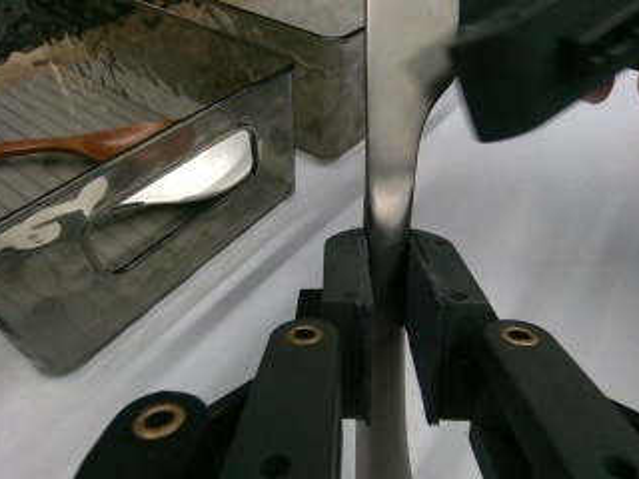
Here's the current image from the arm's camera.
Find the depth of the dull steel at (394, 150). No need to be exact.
10 cm

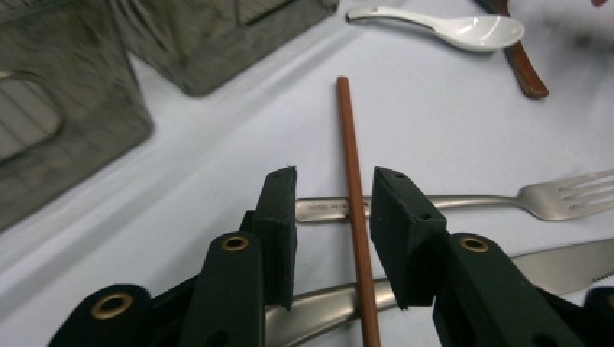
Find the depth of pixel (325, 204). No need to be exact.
16 cm

